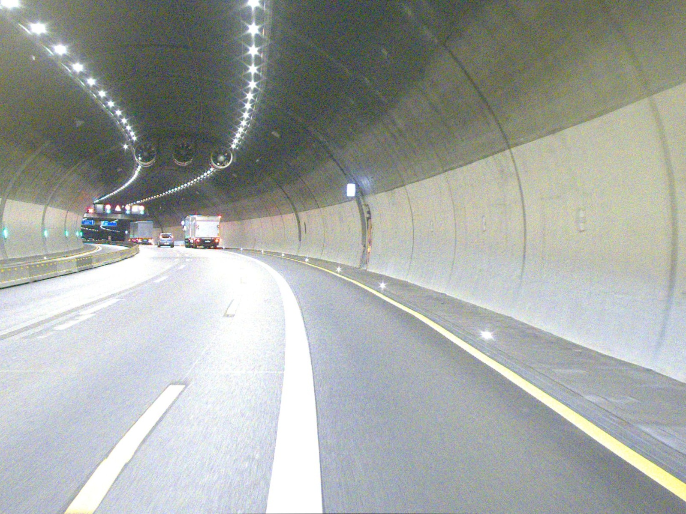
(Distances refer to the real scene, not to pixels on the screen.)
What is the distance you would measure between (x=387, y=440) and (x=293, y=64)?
127ft

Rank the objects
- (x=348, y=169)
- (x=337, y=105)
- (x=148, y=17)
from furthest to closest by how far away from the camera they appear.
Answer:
(x=348, y=169) > (x=337, y=105) > (x=148, y=17)

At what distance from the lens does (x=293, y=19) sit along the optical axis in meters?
38.5

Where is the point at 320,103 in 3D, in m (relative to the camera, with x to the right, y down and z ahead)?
(-0.84, -5.72, 54.78)

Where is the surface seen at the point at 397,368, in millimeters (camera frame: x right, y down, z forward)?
(607, 1235, 16410)

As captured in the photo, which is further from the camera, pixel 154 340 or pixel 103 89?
pixel 103 89

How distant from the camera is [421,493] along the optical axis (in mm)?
8656

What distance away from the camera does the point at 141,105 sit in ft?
242

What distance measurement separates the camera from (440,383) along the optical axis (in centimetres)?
1486

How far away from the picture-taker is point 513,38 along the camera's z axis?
843 inches

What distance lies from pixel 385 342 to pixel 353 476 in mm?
11247

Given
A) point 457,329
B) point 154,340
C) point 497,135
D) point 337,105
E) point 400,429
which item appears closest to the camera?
point 400,429

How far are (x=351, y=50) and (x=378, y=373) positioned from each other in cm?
2280

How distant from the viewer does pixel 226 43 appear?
49760 mm

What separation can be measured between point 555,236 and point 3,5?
19588mm

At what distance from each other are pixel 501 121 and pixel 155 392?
1423cm

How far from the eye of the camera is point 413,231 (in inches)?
1965

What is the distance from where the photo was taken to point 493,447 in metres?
10.6

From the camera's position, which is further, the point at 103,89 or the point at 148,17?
the point at 103,89

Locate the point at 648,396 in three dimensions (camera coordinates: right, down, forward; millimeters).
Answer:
(2748, 1252, 13253)

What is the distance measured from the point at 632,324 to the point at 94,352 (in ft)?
21.8

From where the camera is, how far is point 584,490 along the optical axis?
872 centimetres
